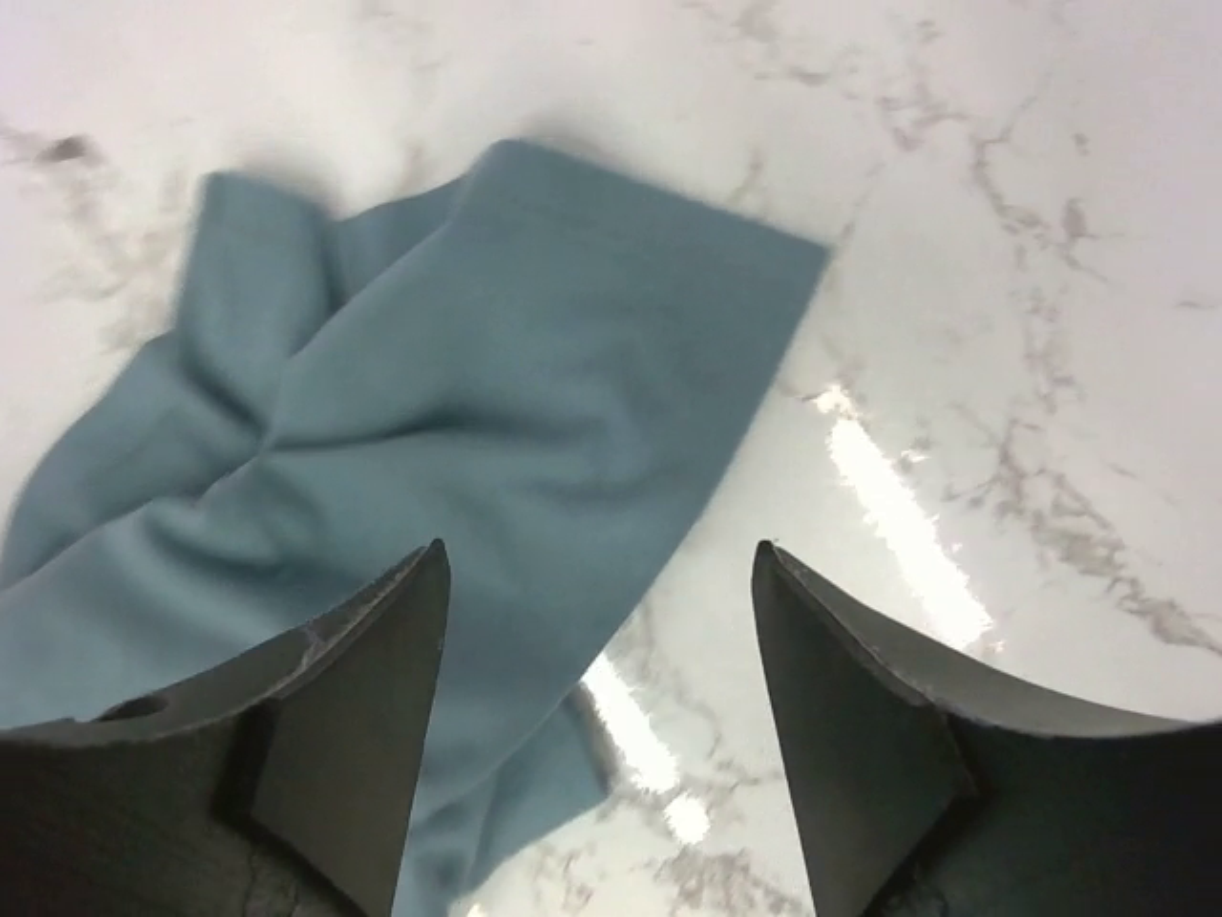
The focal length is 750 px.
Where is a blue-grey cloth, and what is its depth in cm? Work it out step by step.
Pixel: (516, 363)
Edges: (121, 374), (642, 593)
Size in the image = √((642 − 121)² + (593 − 374)²) = 565 px
Actual size ≈ 20.0 cm
Distance from the camera = focal length × actual size / size in the image = 750 × 20.0 / 565 = 26.5 cm
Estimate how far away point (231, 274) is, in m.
0.242
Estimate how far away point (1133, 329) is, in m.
0.211
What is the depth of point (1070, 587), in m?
0.221
